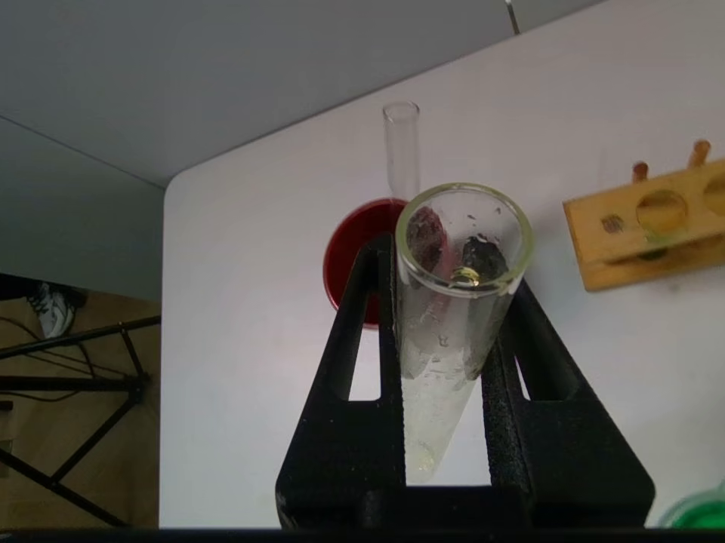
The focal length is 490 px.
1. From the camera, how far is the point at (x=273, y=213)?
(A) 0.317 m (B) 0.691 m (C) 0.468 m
C
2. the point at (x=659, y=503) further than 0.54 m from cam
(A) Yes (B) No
B
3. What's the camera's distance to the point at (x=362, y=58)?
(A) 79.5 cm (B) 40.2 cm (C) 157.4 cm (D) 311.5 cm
B
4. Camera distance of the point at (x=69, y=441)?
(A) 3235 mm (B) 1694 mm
B
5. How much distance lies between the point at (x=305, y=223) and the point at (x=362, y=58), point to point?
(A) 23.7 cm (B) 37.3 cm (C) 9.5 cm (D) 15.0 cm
D
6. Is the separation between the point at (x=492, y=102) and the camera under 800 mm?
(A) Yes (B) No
A
